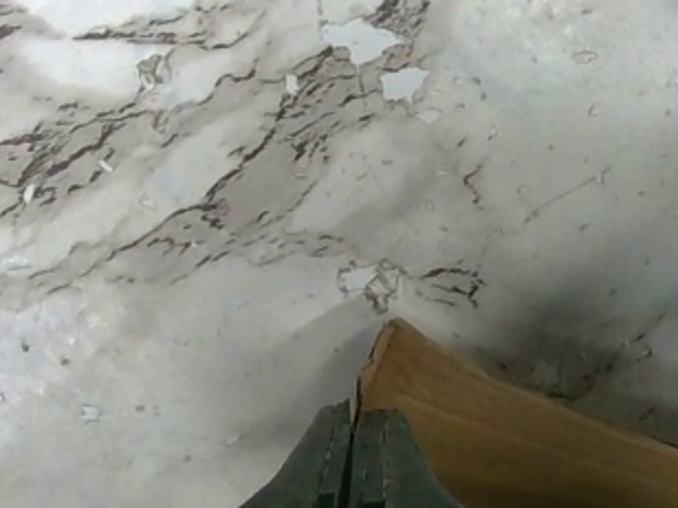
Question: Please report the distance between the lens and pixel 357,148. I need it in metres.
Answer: Around 0.165 m

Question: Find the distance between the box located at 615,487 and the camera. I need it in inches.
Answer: Around 6.8 in

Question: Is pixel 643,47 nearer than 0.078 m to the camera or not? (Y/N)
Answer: N

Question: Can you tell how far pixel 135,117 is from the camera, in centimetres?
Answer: Around 15.9 cm

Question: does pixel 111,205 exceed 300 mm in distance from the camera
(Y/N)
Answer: N

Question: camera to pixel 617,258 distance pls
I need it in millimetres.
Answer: Around 176 mm

